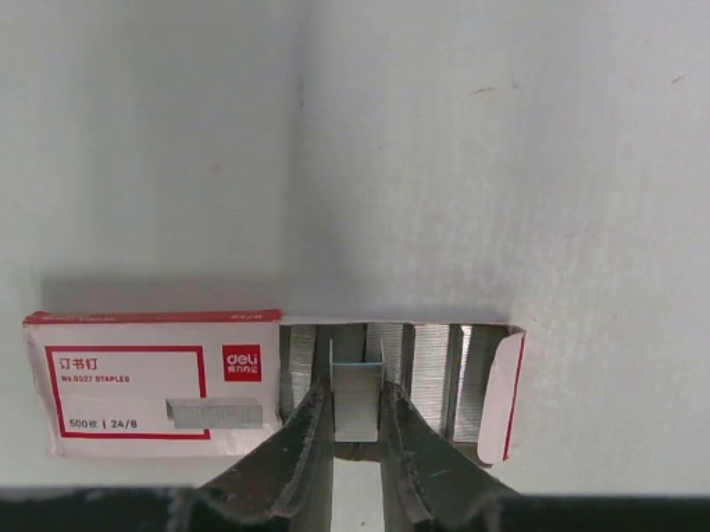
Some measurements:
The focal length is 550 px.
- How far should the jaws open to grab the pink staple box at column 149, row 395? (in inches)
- 1.6 inches
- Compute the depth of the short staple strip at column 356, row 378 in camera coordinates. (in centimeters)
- 14.6 centimeters
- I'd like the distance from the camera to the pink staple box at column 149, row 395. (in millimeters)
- 144 millimeters
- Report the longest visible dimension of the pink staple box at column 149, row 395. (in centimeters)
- 6.6 centimeters
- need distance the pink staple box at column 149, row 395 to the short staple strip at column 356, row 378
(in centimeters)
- 5.5 centimeters
